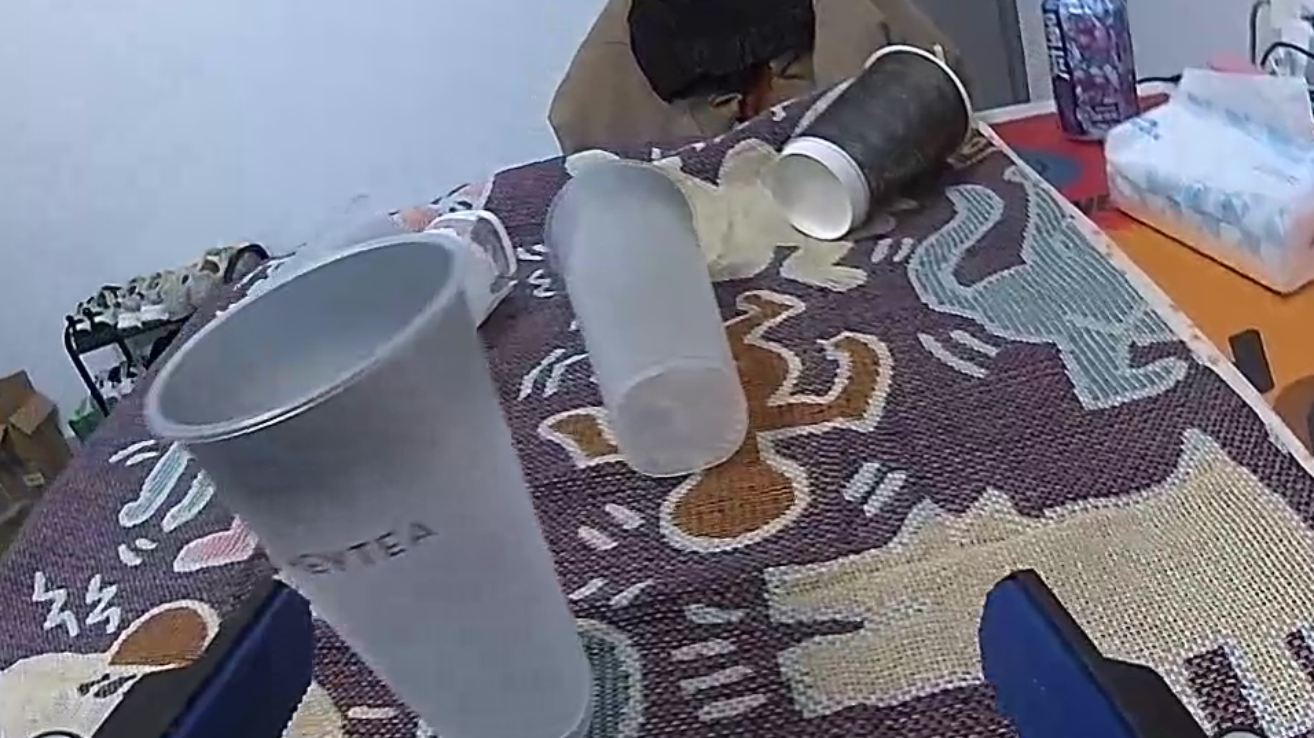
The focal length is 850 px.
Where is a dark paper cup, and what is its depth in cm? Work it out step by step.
Position in the image: (899, 117)
Opposite edges: (827, 102), (909, 185)
Apparent size = sqrt((909 - 827)^2 + (185 - 102)^2) = 117 px
Actual size ≈ 7.2 cm
Depth = focal length * actual size / apparent size = 850 * 7.2 / 117 = 52.3 cm
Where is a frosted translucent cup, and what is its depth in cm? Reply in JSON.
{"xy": [341, 415], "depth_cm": 16.1}
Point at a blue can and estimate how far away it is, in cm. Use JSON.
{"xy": [1082, 18], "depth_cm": 49.0}
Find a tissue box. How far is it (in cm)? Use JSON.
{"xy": [1234, 166], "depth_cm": 33.9}
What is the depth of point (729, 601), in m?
0.280
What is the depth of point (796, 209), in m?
0.508
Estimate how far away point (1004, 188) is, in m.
0.493
